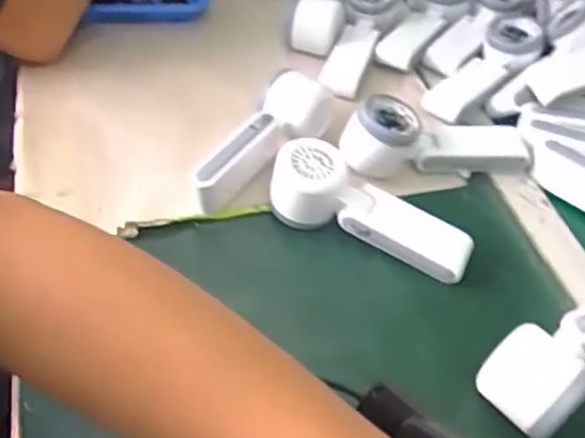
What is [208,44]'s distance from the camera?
74.1 centimetres

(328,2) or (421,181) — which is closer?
(421,181)

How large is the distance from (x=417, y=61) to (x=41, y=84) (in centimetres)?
40.4

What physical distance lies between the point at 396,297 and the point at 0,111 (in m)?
0.587

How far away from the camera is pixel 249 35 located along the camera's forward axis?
2.457 ft

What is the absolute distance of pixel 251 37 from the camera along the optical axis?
0.750 m

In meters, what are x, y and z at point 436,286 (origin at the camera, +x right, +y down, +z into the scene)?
(0.115, 0.054, 0.502)

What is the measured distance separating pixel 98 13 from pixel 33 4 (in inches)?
5.43

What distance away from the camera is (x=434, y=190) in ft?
1.895

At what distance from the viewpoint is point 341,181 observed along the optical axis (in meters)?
0.512

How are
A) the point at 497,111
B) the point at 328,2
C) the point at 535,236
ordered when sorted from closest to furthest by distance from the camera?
1. the point at 535,236
2. the point at 497,111
3. the point at 328,2

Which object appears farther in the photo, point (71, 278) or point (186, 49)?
point (186, 49)

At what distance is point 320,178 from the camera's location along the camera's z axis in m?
0.501

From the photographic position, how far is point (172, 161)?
60.5 cm

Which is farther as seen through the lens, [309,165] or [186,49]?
[186,49]

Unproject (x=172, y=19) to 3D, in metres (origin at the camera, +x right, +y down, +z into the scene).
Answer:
(-0.143, -0.238, 0.752)

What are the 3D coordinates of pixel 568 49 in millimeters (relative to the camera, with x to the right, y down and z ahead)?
(282, -173, 645)

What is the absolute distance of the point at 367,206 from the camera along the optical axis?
51.1 cm

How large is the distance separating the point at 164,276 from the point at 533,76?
49.2 centimetres

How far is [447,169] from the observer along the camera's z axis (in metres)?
0.579

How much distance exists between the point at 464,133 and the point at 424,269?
16.0 cm

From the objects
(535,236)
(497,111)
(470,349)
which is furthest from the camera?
(497,111)
